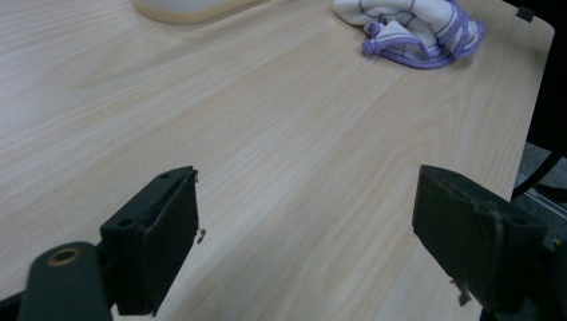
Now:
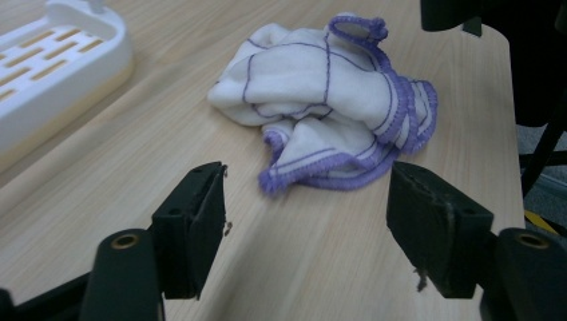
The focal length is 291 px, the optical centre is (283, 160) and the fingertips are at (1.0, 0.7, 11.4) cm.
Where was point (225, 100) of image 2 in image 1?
[346, 5]
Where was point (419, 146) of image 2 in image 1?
[465, 55]
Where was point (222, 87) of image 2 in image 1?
out of view
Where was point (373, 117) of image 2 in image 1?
[439, 20]
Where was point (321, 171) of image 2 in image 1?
[402, 45]
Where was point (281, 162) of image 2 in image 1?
[379, 36]
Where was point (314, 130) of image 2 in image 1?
[400, 24]
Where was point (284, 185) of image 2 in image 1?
[378, 49]
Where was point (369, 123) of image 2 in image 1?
[435, 26]
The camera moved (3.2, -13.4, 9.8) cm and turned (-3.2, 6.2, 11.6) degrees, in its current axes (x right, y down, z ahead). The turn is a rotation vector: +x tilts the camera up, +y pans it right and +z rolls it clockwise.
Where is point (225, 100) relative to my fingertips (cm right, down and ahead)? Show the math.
Same point in image 1: (346, 5)
Lens distortion: small
With the camera's turn undone = (346, 5) rotated by (3.2, -6.2, -11.6) degrees = (281, -21)
Shift in y = -21 - 100 = -121 px
Pixels from centre = -21 - 160 = -181 px
Depth = (focal length × move down - pixels from centre × move ahead) / shift = (291 × (-13.4) - (-181) × 9.8) / (-121) = (-3899.4 - (-1773.8)) / (-121) = -2125.6 / (-121) = 17.6 cm
Right of the camera = (x - centre x) × depth / focal length = (225 - 283) × 17.6 / 291 = -3.5 cm
Down from the camera = (y - centre y) × depth / focal length = (100 - 160) × 17.6 / 291 = -3.6 cm
Offset = (right, down, depth) - fingertips = (-3.5, -3.6, 17.6) - (1.0, 0.7, 11.4) = (-4.5, -4.3, 6.2) cm
Between the fingers? no
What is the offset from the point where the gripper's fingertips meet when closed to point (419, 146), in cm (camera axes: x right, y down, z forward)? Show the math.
Same point in image 1: (465, 55)
Lens distortion: small
With the camera's turn undone = (465, 55) rotated by (3.2, -6.2, -11.6) degrees = (403, 12)
Shift in y = 12 - 146 = -134 px
Pixels from centre = 12 - 160 = -148 px
Depth = (focal length × move down - pixels from centre × move ahead) / shift = (291 × (-13.4) - (-148) × 9.8) / (-134) = (-3899.4 - (-1450.4)) / (-134) = -2449 / (-134) = 18.3 cm
Right of the camera = (x - centre x) × depth / focal length = (419 - 283) × 18.3 / 291 = 8.6 cm
Down from the camera = (y - centre y) × depth / focal length = (146 - 160) × 18.3 / 291 = -0.9 cm
Offset = (right, down, depth) - fingertips = (8.6, -0.9, 18.3) - (1.0, 0.7, 11.4) = (7.6, -1.6, 6.9) cm
Between the fingers? no
